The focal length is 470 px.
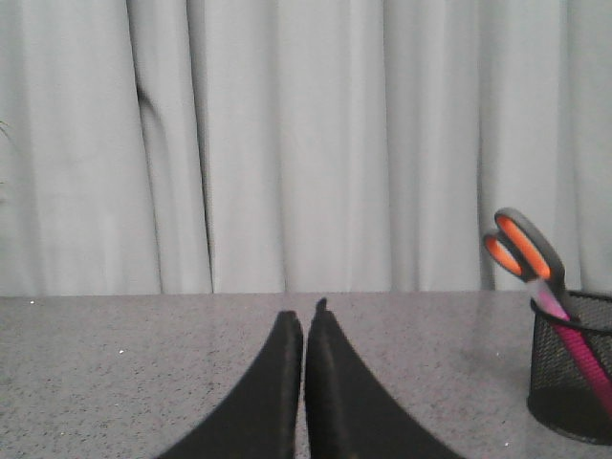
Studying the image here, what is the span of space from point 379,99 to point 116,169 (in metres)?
0.367

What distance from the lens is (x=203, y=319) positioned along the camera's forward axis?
23.43 inches

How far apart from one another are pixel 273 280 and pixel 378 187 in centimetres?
20.2

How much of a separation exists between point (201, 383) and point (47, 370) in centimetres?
16.1

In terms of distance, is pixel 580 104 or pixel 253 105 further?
pixel 580 104

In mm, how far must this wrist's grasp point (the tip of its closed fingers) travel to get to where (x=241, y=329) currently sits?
471

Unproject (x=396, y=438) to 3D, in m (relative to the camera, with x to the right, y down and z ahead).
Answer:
(0.012, 0.031, 0.065)

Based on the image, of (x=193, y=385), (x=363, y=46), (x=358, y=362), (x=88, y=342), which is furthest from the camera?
(x=363, y=46)

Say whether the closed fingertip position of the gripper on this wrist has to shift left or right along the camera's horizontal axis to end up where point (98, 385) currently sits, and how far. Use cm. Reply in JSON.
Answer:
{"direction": "left", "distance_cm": 19.4}

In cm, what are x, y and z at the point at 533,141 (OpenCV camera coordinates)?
(31.6, -9.7, 66.4)

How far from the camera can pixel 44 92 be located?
630 mm

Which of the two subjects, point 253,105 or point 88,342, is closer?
point 88,342

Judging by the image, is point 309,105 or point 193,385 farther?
point 309,105

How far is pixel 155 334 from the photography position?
0.556 metres

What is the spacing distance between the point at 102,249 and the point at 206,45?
314mm

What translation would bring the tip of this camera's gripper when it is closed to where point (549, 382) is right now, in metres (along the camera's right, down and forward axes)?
(0.203, 0.111, 0.282)

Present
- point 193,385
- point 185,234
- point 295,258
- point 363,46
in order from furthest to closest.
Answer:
point 295,258
point 185,234
point 363,46
point 193,385

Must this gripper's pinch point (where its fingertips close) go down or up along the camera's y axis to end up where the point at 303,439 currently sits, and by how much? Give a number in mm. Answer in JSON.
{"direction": "down", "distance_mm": 145}

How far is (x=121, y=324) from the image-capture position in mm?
582

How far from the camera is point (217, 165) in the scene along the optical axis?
0.643 m

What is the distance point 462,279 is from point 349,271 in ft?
0.560

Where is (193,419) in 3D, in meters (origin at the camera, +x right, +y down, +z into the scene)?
(-0.094, 0.174, 0.395)

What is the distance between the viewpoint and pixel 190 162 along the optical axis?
643mm

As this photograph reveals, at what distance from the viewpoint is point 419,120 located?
2.182ft

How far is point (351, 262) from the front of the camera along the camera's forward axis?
0.685 metres

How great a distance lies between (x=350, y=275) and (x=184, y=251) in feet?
0.795

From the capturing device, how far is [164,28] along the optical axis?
609 millimetres
